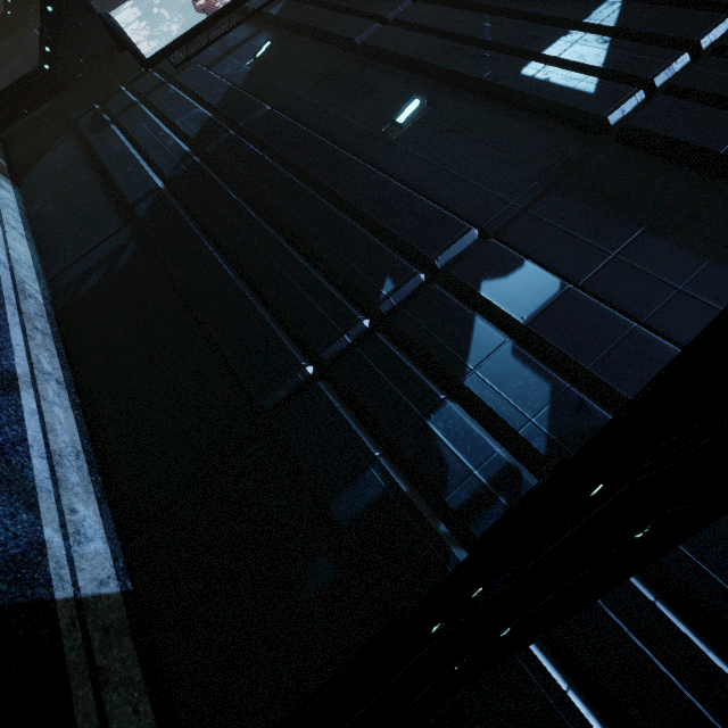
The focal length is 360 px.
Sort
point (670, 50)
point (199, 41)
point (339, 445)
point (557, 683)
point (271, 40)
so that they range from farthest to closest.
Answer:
point (199, 41) → point (271, 40) → point (670, 50) → point (339, 445) → point (557, 683)

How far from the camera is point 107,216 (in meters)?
7.90

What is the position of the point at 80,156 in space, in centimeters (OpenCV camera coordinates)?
(-758, -555, 973)

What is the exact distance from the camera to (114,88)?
10.7 metres

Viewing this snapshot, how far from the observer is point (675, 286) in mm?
3928

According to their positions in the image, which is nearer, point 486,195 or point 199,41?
point 486,195

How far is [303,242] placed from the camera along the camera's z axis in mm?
5566

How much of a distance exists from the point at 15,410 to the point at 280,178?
5146 millimetres

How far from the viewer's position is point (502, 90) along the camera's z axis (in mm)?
5926

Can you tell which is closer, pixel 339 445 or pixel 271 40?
pixel 339 445

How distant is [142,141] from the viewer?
28.2ft

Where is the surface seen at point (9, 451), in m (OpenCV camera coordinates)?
(-3.88, 0.95, 3.98)

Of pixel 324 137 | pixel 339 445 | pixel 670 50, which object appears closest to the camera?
pixel 339 445

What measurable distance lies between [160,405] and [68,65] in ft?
44.7

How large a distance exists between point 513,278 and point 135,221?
7.47 m

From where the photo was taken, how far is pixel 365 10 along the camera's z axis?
8.50 meters

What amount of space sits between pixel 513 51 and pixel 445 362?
611cm

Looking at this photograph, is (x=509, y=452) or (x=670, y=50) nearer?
(x=509, y=452)

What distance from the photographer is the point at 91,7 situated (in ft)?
36.5

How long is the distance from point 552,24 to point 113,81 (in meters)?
12.1

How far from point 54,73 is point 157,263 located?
1082 cm

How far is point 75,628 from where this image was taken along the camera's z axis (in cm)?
327

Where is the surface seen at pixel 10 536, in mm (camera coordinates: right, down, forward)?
(-3263, 1592, 3363)
